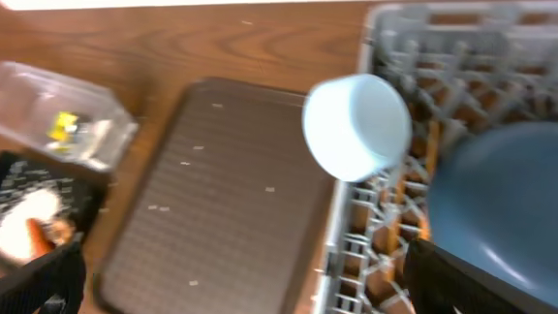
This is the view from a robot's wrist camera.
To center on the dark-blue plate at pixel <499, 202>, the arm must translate right.
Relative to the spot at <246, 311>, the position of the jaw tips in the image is higher.
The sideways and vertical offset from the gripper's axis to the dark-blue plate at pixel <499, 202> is 0.228 m to the right and 0.087 m down.
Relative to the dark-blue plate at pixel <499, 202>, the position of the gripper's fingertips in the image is lower.
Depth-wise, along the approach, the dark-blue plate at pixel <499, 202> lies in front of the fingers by 0.166 m.
